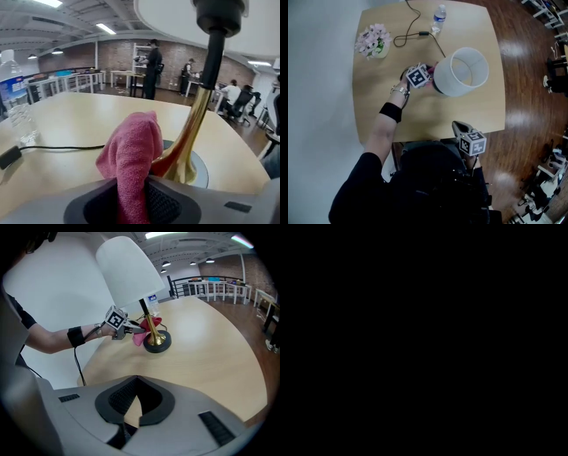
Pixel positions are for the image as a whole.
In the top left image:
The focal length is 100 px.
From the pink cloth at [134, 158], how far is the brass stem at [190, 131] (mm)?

76 millimetres

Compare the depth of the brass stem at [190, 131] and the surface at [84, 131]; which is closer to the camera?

the brass stem at [190, 131]

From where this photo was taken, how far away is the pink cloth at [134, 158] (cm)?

8.4 centimetres

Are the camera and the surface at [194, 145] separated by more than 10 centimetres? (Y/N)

Y

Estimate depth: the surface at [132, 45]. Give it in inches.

177.8 inches

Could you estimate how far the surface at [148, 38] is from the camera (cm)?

425.7 centimetres

